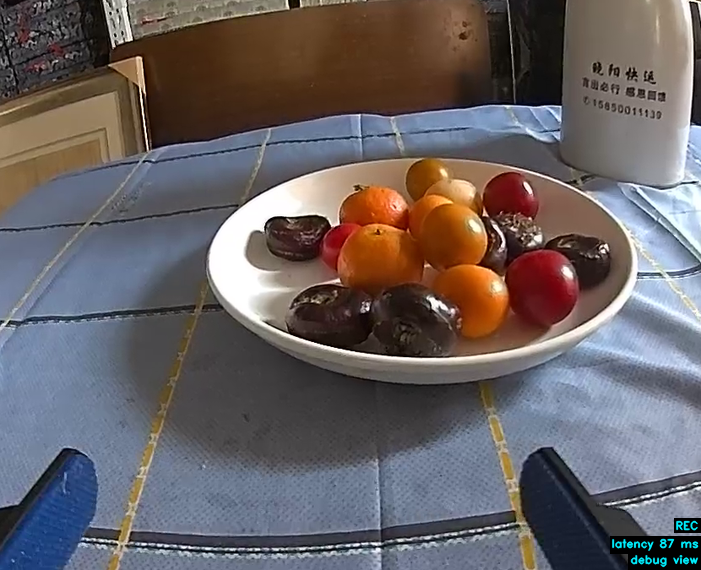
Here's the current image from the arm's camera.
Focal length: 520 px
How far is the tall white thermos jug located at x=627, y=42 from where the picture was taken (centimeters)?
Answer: The distance between the lens and the tall white thermos jug located at x=627, y=42 is 37.8 cm.
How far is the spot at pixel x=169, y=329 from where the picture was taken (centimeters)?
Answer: From where the picture was taken, the spot at pixel x=169, y=329 is about 29.9 cm away.
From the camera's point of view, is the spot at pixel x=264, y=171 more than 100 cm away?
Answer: No
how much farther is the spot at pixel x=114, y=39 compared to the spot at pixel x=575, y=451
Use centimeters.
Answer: Along the optical axis, the spot at pixel x=114, y=39 is offset behind the spot at pixel x=575, y=451 by 87.0 cm.
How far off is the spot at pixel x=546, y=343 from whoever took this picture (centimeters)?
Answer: In camera coordinates, the spot at pixel x=546, y=343 has a depth of 20.3 cm.
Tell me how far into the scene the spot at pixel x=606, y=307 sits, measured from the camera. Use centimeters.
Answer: In camera coordinates, the spot at pixel x=606, y=307 has a depth of 23.0 cm.
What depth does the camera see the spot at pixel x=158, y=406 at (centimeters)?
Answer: Along the camera's viewing axis, the spot at pixel x=158, y=406 is 24.3 cm out.
